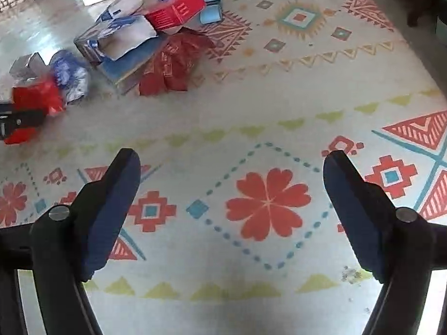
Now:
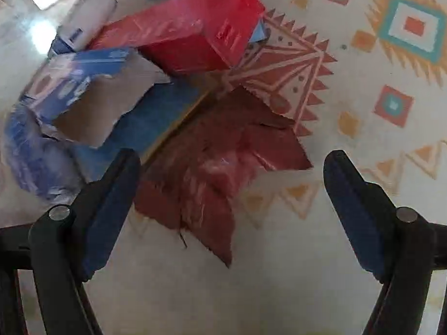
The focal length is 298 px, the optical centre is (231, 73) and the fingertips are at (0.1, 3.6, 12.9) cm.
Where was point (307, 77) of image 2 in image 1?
[235, 35]
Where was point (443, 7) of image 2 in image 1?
[321, 9]
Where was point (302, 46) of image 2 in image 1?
[237, 24]
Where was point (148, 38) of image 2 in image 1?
[150, 11]
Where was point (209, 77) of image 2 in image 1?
[176, 31]
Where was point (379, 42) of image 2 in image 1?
[276, 23]
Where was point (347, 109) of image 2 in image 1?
[250, 46]
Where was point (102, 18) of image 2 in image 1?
[134, 8]
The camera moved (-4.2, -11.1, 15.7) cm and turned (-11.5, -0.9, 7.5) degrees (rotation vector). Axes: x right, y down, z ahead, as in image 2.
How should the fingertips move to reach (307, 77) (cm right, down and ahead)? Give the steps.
Same point in image 1: (235, 35)
Lens distortion: small
Without the rotation = (235, 35) rotated by (11.5, 0.9, -7.5) degrees = (231, -29)
Disparity in y = -29 - 77 = -106 px
Pixels from centre = -29 - 73 = -102 px
Depth = (focal length * move down - pixels from centre * move ahead) / disparity = (298 * (-11.1) - (-102) * 15.7) / (-106) = (-3307.8 - (-1601.4)) / (-106) = -1706.4 / (-106) = 16.1 cm
Right of the camera = (x - centre x) * depth / focal length = (307 - 231) * 16.1 / 298 = 4.1 cm
Down from the camera = (y - centre y) * depth / focal length = (77 - 73) * 16.1 / 298 = 0.2 cm
Offset = (right, down, depth) - fingertips = (4.1, 0.2, 16.1) - (0.1, 3.6, 12.9) = (4.0, -3.4, 3.2) cm
Would the fingertips close on that exact spot? no
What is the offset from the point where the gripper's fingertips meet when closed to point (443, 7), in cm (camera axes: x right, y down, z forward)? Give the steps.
Same point in image 1: (321, 9)
Lens distortion: too large to triangulate
Estimated depth ≈ 15.6 cm
Right of the camera ≈ 14.0 cm
Down from the camera ≈ -4.4 cm
Offset = (right, down, depth) - fingertips = (14.0, -4.4, 15.6) - (0.1, 3.6, 12.9) = (13.9, -8.0, 2.7) cm
Would the fingertips close on that exact spot? no
